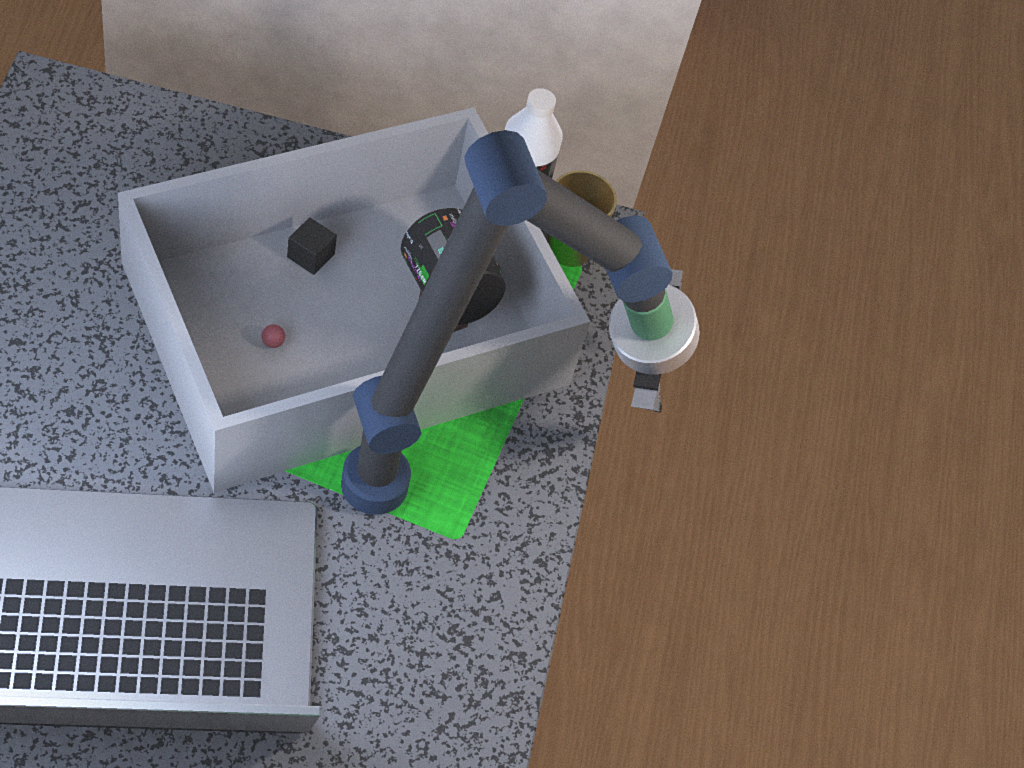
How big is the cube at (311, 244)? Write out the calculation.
Physical span ~ 4.9 cm
Edge pixels: (299, 265), (323, 227)
Apparent span = sqrt((323 - 299)**2 + (265 - 227)**2) = 45 px
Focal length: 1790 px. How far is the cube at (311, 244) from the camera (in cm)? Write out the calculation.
Distance = focal length * physical span / apparent span = 1790 * 4.9 / 45 = 194.9 cm
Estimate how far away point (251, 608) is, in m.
1.716
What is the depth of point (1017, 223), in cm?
305.3
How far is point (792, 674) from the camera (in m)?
2.526
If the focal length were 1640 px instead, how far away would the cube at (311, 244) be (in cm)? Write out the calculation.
Distance = focal length * physical span / apparent span = 1640 * 4.9 / 45 = 178.6 cm
